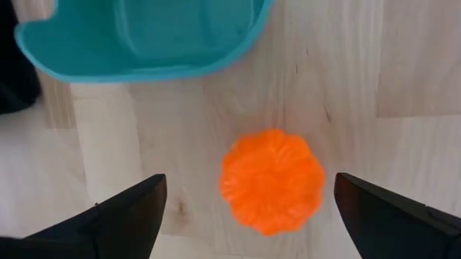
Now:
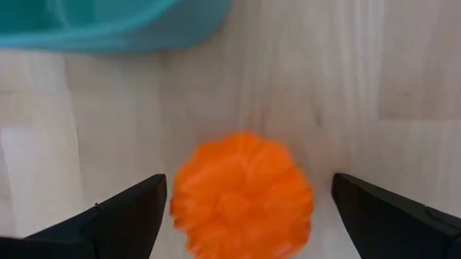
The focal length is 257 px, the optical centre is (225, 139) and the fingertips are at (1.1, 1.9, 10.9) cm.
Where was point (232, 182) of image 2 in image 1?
[264, 167]
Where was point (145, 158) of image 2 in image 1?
[193, 146]
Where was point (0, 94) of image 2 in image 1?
[77, 99]
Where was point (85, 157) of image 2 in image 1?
[145, 146]
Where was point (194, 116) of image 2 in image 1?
[231, 114]
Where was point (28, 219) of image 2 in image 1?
[97, 194]
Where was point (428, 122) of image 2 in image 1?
[416, 118]
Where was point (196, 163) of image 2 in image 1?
[238, 151]
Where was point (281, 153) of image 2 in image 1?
[300, 146]
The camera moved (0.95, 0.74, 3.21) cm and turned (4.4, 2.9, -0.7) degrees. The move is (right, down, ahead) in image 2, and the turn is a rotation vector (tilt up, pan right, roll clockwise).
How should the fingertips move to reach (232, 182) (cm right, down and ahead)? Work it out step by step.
In image 1: (264, 167)
Lens distortion: small
Without the rotation = (264, 167) rotated by (-4.4, -2.9, 0.7) degrees = (251, 187)
Parallax in x = 251 − 232 = 19 px
Pixels from centre = 251 − 225 = 26 px
Depth = (focal length × move right − pixels from centre × move ahead) / parallax = (257 × 0.95 − 26 × 3.21) / 19 = (244.15 − 83.46) / 19 = 160.69 / 19 = 8.5 cm
Right of the camera = (x − centre x) × depth / focal length = (232 − 225) × 8.5 / 257 = 0.2 cm
Down from the camera = (y − centre y) × depth / focal length = (182 − 139) × 8.5 / 257 = 1.4 cm
Offset = (right, down, depth) − fingertips = (0.2, 1.4, 8.5) − (1.1, 1.9, 10.9) = (-0.9, -0.5, -2.4) cm
Is that point where the fingertips would close? maybe
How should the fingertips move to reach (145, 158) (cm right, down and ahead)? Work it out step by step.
In image 1: (193, 146)
Lens distortion: small
Without the rotation = (193, 146) rotated by (-4.4, -2.9, 0.7) degrees = (179, 165)
Parallax in x = 179 − 145 = 34 px
Pixels from centre = 179 − 225 = -46 px
Depth = (focal length × move right − pixels from centre × move ahead) / parallax = (257 × 0.95 − (-46) × 3.21) / 34 = (244.15 − (-147.66)) / 34 = 391.81 / 34 = 11.5 cm
Right of the camera = (x − centre x) × depth / focal length = (145 − 225) × 11.5 / 257 = -3.6 cm
Down from the camera = (y − centre y) × depth / focal length = (158 − 139) × 11.5 / 257 = 0.9 cm
Offset = (right, down, depth) − fingertips = (-3.6, 0.9, 11.5) − (1.1, 1.9, 10.9) = (-4.7, -1.0, 0.6) cm
Is that point where the fingertips would close? maybe
